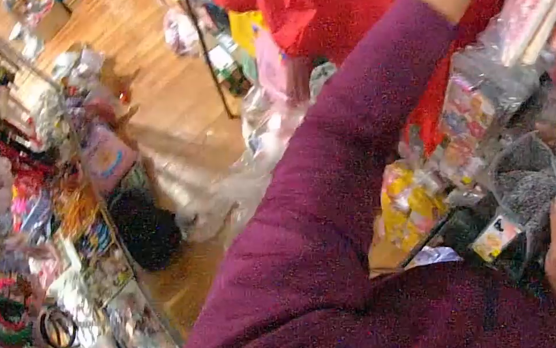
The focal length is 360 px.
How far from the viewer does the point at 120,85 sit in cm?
251.2

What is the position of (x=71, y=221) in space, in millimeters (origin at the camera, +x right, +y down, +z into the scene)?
(-1081, 238, 1585)

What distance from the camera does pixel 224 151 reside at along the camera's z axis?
84.53 inches

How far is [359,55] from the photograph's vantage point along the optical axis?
0.27 m

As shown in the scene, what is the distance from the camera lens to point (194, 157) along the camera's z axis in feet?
7.10

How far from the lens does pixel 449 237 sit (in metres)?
0.98

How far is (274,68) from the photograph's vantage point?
1054mm

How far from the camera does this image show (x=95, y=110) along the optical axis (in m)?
2.21

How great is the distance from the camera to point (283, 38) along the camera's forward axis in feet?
1.74

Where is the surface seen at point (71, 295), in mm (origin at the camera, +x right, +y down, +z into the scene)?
(-1063, 583, 1474)

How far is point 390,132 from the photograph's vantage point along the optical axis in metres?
0.28

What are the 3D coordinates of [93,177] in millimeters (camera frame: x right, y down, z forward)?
(-1026, 20, 1753)
